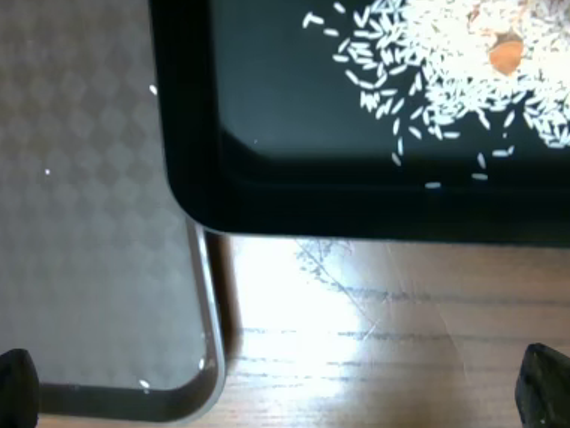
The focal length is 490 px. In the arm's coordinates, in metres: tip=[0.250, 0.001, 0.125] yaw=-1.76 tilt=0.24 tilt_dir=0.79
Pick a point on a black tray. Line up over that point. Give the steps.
Black tray: pixel (280, 169)
Spot straight below the gripper: (325, 213)
Offset right in the picture ~ -0.024 m
Offset up in the picture ~ 0.014 m
Picture right, in the arm's axes = (cos(yaw), sin(yaw)) = (cos(-1.76), sin(-1.76)) = (-0.188, -0.982)
Picture up, in the arm's axes = (-sin(yaw), cos(yaw)) = (0.982, -0.188)
Move = offset right * picture right + offset up * picture up = -0.024 * (-0.188, -0.982) + 0.014 * (0.982, -0.188) = (0.018, 0.021) m
Goal = tip + move = (0.250, 0.001) + (0.018, 0.021) = (0.268, 0.022) m
Distance to move = sqrt(0.018**2 + 0.021**2) = 0.028 m
Lined up before moving (within 0.02 m)? 0.028 >= 0.02, so no
